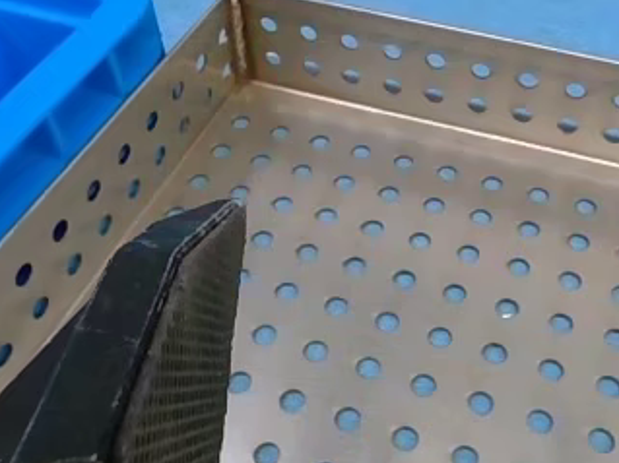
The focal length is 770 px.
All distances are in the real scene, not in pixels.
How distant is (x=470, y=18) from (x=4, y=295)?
0.193 m

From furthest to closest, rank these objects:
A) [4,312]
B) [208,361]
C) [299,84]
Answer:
[299,84], [4,312], [208,361]

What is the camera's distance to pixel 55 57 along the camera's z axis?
0.203 metres

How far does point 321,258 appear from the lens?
8.91 inches

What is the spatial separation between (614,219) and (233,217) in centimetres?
16.5

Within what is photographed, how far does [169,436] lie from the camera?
0.073 meters

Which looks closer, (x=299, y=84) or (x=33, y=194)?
(x=33, y=194)

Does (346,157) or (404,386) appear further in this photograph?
(346,157)

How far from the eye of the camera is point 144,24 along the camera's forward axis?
0.216 metres

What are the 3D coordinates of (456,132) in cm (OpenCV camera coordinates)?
(5.0, -3.4, 25.4)

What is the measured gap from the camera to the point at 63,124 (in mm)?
196

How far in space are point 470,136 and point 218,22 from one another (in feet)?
0.306

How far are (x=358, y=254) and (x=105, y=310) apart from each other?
15.7 cm

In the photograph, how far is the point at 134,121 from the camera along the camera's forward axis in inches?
8.72

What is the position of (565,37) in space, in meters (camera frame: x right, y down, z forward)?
(0.097, -0.073, 0.274)

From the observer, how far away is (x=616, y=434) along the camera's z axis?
185mm

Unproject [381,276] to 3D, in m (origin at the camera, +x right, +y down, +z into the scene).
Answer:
(0.021, 0.013, 0.220)

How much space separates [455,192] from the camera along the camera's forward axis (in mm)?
238

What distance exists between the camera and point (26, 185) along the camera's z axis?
0.619 ft

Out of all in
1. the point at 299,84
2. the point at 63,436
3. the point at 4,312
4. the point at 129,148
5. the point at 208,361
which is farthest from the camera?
the point at 299,84

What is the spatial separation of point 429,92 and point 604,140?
2.33 inches

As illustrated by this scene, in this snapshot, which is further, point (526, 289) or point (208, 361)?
point (526, 289)

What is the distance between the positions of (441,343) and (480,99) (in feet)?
0.286
